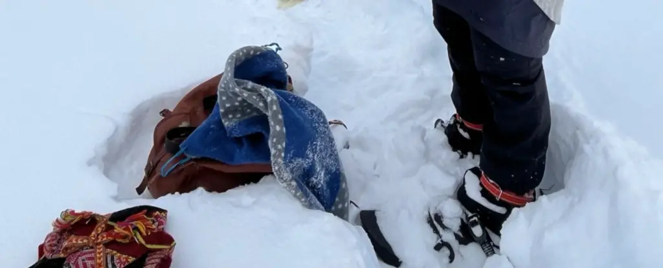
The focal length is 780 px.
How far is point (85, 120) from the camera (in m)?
2.509
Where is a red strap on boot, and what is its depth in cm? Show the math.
Location: (505, 193)
Opposite edges: (480, 182), (528, 202)
Size in pixels = √((528 - 480)² + (202 - 182)²) = 52 px
Real size ≈ 14.4 cm
Depth = focal length · real size / size in pixels = 780 · 14.4 / 52 = 216.0 cm
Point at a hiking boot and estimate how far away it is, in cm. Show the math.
Location: (489, 199)
Opposite edges: (460, 185), (510, 212)
Size in pixels = √((510 - 460)² + (212 - 185)²) = 57 px
Real size ≈ 16.3 cm
Depth = focal length · real size / size in pixels = 780 · 16.3 / 57 = 223.1 cm
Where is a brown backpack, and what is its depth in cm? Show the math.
Location: (194, 166)
Opposite edges: (190, 190), (195, 87)
Size in pixels = √((195 - 190)² + (190 - 87)²) = 103 px
Real size ≈ 30.1 cm
Depth = focal length · real size / size in pixels = 780 · 30.1 / 103 = 227.9 cm
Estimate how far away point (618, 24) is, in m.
2.346
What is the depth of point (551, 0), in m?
1.775
